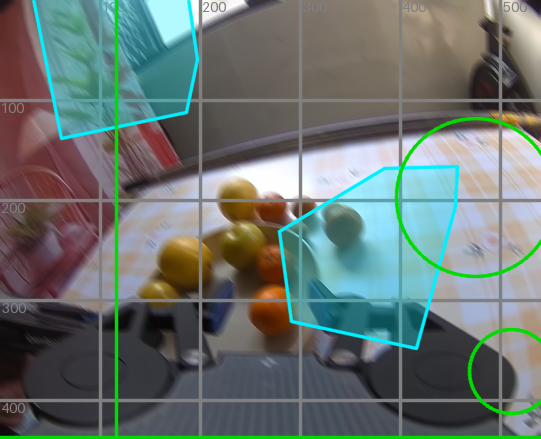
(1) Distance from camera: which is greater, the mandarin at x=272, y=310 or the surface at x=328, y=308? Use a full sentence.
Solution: Seen from the camera, of the mandarin at x=272, y=310 and the surface at x=328, y=308 the further one is the mandarin at x=272, y=310.
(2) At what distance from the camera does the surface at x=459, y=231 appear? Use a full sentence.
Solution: The surface at x=459, y=231 lies at roughly 20 centimetres from the camera.
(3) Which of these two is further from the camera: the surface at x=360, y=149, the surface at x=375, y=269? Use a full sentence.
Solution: Measured from the camera, the farther of the surface at x=360, y=149 and the surface at x=375, y=269 is the surface at x=360, y=149.
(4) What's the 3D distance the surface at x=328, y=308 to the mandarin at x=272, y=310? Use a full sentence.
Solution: A string stretched from the surface at x=328, y=308 to the mandarin at x=272, y=310 would measure 9 centimetres.
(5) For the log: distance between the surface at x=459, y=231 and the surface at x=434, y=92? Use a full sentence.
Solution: Measured point to point, the surface at x=459, y=231 and the surface at x=434, y=92 are 134 centimetres apart.
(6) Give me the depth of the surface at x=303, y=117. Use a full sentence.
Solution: Measured from the camera, the surface at x=303, y=117 is 138 centimetres away.
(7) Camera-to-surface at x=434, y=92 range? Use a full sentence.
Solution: The photo places the surface at x=434, y=92 at a depth of 104 centimetres.
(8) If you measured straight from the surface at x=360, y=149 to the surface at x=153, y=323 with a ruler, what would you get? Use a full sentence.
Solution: As the crow flies, the surface at x=360, y=149 to the surface at x=153, y=323 is 40 centimetres.
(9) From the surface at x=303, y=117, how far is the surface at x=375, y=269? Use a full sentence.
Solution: The 3D distance between the surface at x=303, y=117 and the surface at x=375, y=269 comes to 135 centimetres.
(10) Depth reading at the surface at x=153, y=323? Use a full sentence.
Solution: The camera is separated from the surface at x=153, y=323 by 8 centimetres.
